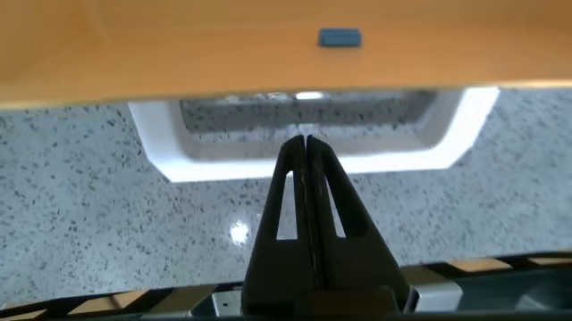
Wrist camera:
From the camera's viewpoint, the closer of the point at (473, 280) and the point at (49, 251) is the point at (49, 251).
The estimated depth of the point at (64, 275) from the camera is 0.211 m.
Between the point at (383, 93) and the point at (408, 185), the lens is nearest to the point at (383, 93).
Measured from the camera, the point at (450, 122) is 0.124 m away.
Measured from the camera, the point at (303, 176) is 0.099 m away.
